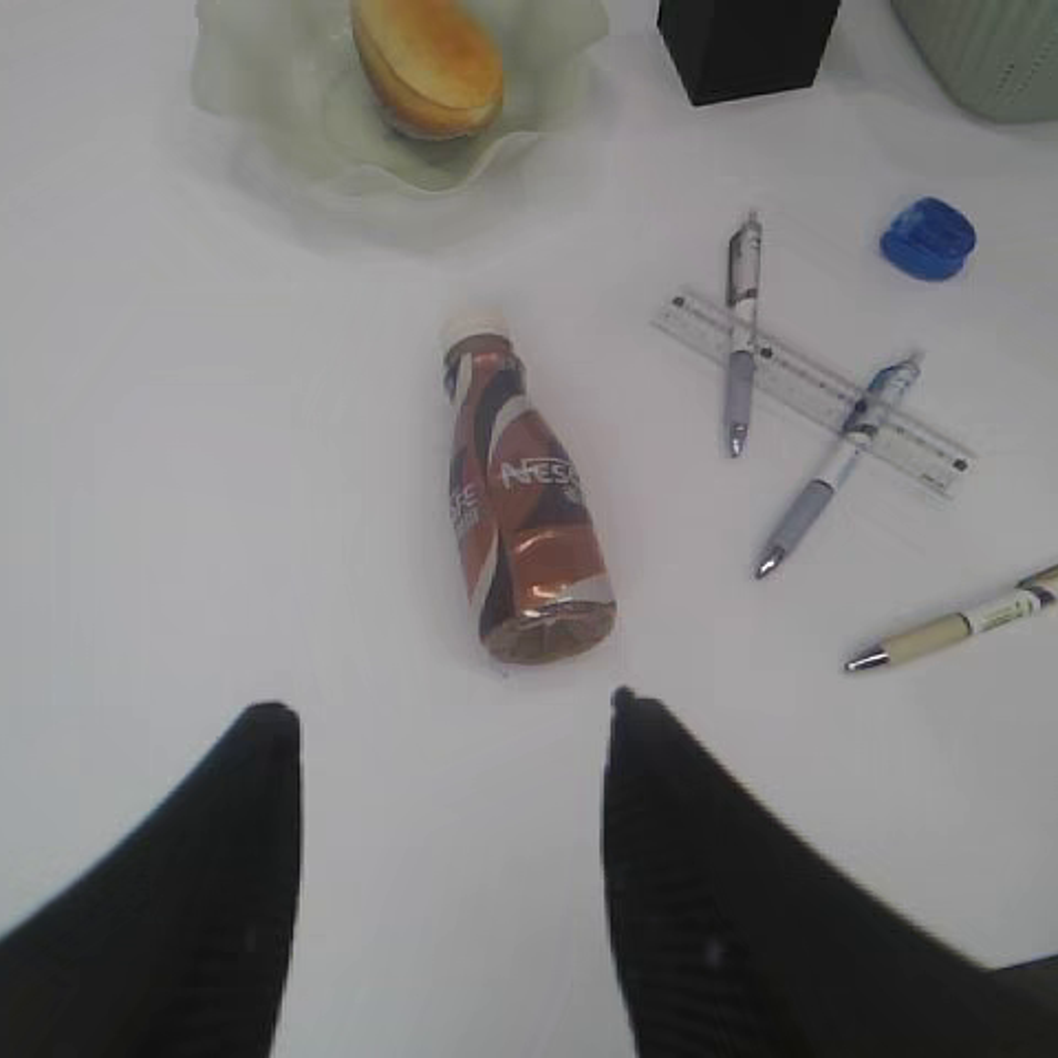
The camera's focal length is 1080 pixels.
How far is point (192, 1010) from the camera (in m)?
0.07
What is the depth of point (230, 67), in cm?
57.7
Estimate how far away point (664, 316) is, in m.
0.54
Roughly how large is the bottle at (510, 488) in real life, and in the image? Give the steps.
Real size ≈ 16.5 cm
Edges: (461, 316), (558, 657)
Apparent size = sqrt((558 - 461)^2 + (657 - 316)^2) = 355 px
